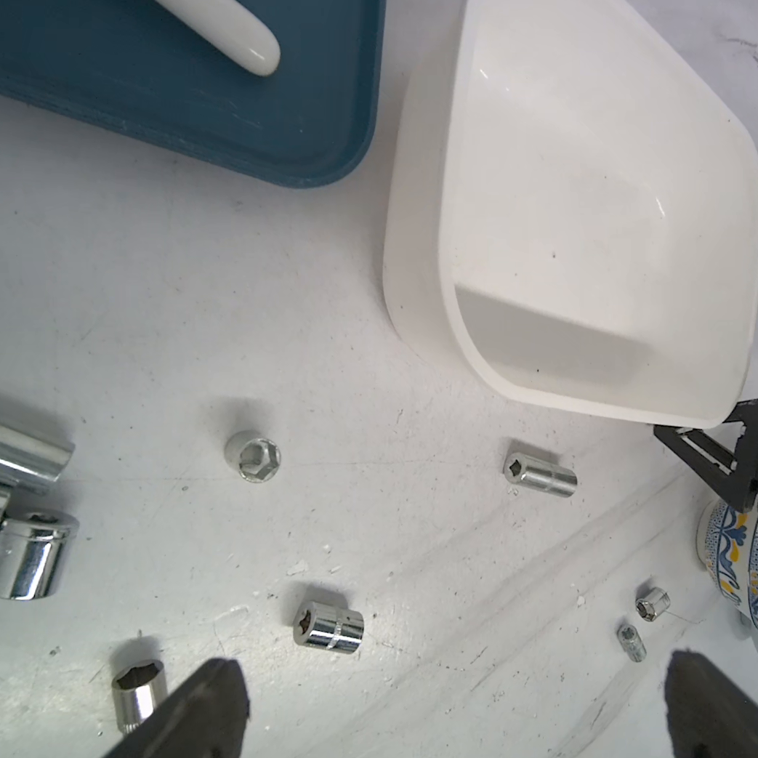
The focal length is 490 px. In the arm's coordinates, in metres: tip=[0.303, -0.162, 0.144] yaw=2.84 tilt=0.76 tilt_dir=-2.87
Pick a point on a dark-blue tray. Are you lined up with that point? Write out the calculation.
Dark-blue tray: pixel (46, 30)
Going straight down, the gripper lands at: (235, 508)
Error right in the picture ≈ -0.051 m
Error up in the picture ≈ 0.147 m
Picture right, in the arm's axes = (cos(yaw), sin(yaw)) = (cos(2.84), sin(2.84)) = (-0.955, 0.297)
Picture up, in the arm's axes = (-sin(yaw), cos(yaw)) = (-0.297, -0.955)
Move = error right × picture right + error up × picture up = -0.051 × (-0.955, 0.297) + 0.147 × (-0.297, -0.955) = (0.005, -0.156) m
Goal = tip + move = (0.303, -0.162) + (0.005, -0.156) = (0.308, -0.318) m
Distance to move = √(0.005² + (-0.156)²) = 0.156 m
Lined up (within 0.02 m)? 0.156 ≥ 0.02, so no
